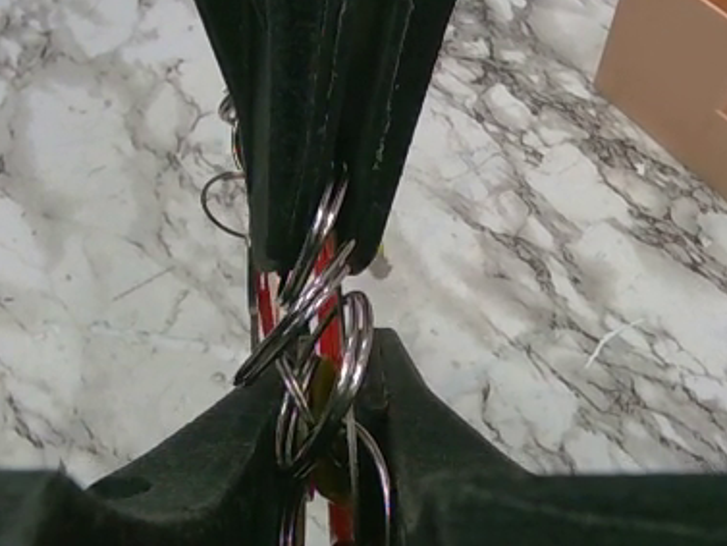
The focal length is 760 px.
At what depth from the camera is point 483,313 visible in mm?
353

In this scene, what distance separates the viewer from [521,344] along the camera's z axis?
13.52 inches

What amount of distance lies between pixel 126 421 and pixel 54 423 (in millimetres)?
30

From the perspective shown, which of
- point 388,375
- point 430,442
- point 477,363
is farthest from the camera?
point 477,363

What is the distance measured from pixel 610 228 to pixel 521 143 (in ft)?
0.23

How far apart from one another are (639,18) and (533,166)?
9.5 cm

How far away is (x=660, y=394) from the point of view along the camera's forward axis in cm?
32.9

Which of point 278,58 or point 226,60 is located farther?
point 226,60

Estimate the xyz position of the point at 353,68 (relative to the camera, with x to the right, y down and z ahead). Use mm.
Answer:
(-1, -28, 104)

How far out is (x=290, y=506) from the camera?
114mm

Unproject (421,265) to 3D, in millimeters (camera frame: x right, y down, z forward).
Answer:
(28, -4, 369)

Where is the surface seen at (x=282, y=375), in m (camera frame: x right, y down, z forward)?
(-0.012, 0.015, 0.113)

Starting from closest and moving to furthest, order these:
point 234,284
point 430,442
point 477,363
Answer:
point 430,442
point 477,363
point 234,284

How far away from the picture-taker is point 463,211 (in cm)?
39.0

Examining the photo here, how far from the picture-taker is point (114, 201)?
39.0cm

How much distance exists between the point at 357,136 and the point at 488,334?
0.818 feet

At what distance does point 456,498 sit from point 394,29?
2.94 inches

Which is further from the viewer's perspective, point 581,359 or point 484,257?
point 484,257

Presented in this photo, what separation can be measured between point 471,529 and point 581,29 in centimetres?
49.3

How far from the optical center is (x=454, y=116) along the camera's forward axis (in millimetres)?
432

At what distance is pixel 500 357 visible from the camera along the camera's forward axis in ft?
1.11

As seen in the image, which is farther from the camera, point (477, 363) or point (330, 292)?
point (477, 363)

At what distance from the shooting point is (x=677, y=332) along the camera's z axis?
34.8 cm
